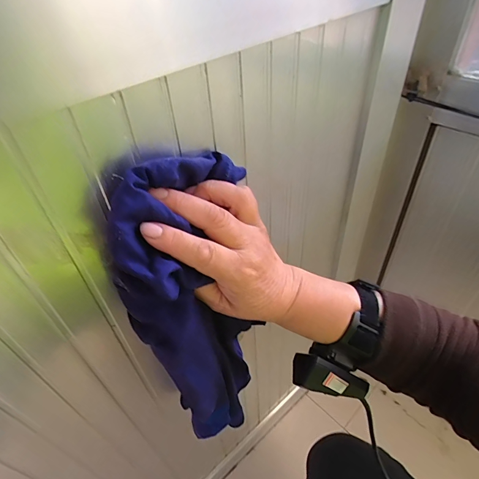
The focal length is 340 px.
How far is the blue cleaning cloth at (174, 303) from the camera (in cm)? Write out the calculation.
Edge pixels: (168, 154), (201, 439)
Physical size: about 25.7 cm
Size in the image = sqrt((201 - 168)^2 + (439 - 154)^2) = 287 px
Depth = focal length * physical size / size in the image = 340 * 25.7 / 287 = 30.4 cm
